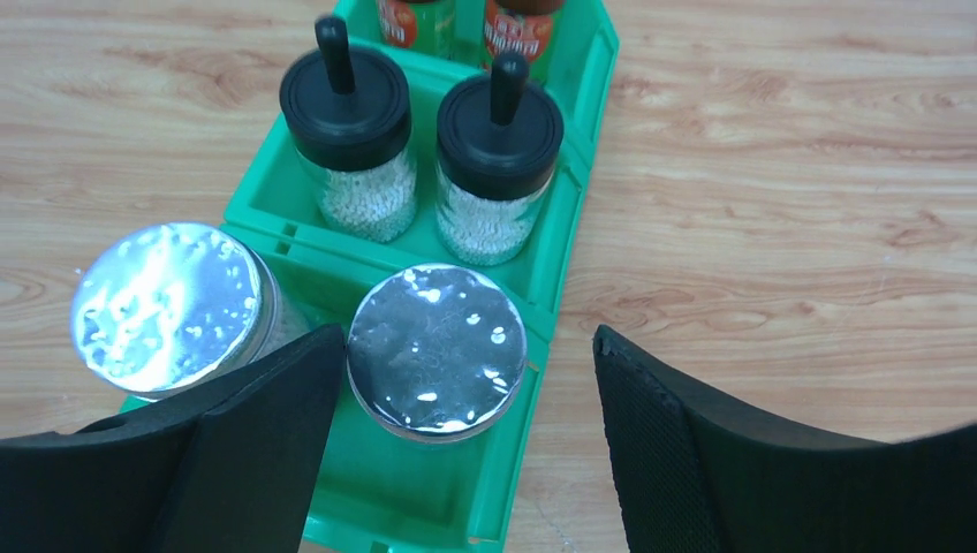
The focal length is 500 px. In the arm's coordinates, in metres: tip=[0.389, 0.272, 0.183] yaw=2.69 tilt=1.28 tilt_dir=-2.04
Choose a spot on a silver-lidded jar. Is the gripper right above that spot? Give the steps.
Silver-lidded jar: at (436, 331)
Going straight down, the gripper lands at: (463, 343)
Gap right in the image ≈ -0.008 m
Gap up in the image ≈ 0.004 m
Image right, in the arm's axes = (cos(yaw), sin(yaw)) = (cos(2.69), sin(2.69)) = (-0.900, 0.436)
Image up, in the arm's axes = (-sin(yaw), cos(yaw)) = (-0.436, -0.900)
Move = gap right × image right + gap up × image up = -0.008 × (-0.900, 0.436) + 0.004 × (-0.436, -0.900) = (0.005, -0.007) m
Goal = tip + move = (0.389, 0.272) + (0.005, -0.007) = (0.394, 0.265) m
Distance to move = √(0.005² + (-0.007)²) = 0.009 m
Lined up (within 0.02 m)? 0.009 < 0.02, so yes
